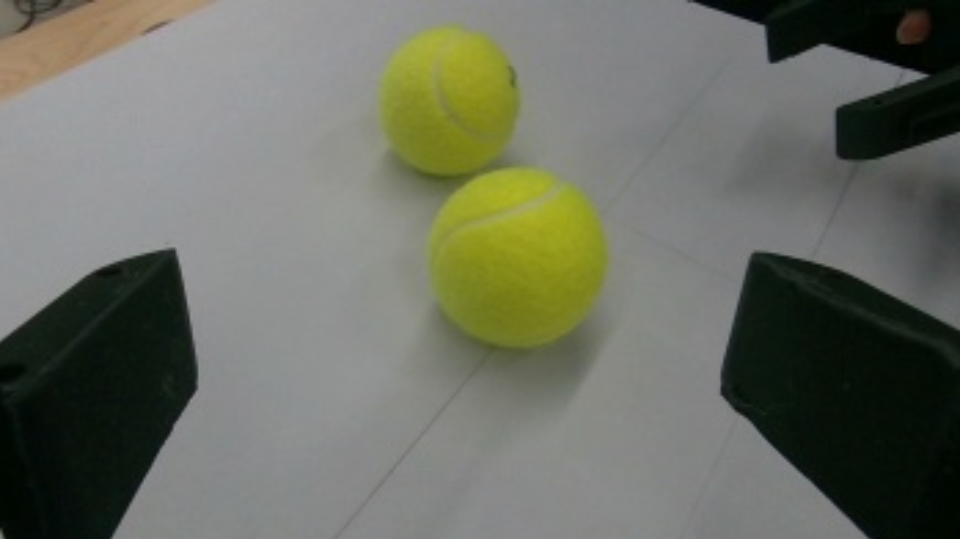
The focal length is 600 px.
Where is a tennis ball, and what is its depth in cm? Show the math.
Position in the image: (515, 235)
Edge pixels: (430, 257), (606, 257)
Span in pixels = 606 - 430 = 176 px
Real span ≈ 6.2 cm
Distance from the camera = focal length · real span / span in pixels = 600 · 6.2 / 176 = 21.1 cm
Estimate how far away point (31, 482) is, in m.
0.06
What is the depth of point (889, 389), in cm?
6.8
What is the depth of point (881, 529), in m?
0.07
